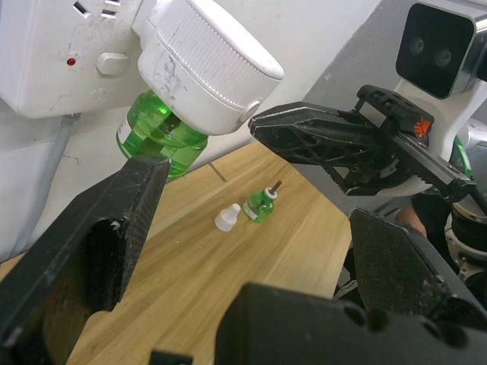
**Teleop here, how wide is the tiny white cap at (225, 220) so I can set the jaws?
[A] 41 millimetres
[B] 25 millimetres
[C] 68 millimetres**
[B]

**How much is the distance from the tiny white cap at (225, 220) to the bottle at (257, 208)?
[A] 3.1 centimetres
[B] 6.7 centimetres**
[B]

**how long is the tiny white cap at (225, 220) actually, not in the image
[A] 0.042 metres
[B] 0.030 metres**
[A]

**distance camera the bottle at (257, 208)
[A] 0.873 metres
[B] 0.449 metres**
[B]

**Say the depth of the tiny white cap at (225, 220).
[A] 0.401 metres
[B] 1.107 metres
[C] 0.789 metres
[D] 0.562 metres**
[A]

